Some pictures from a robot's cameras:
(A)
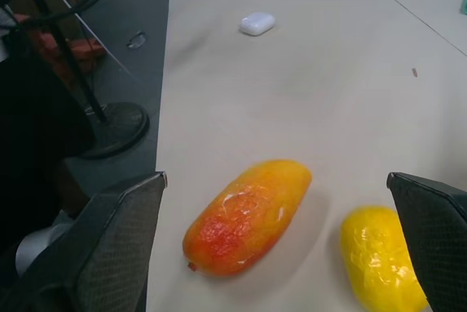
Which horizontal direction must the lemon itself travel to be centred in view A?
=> left
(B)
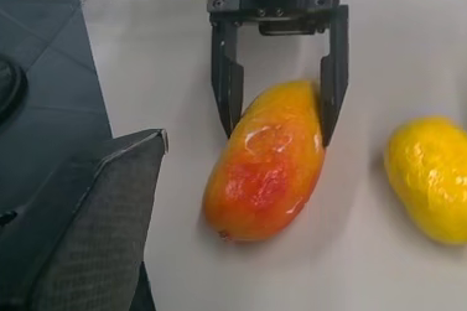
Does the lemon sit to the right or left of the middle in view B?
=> right
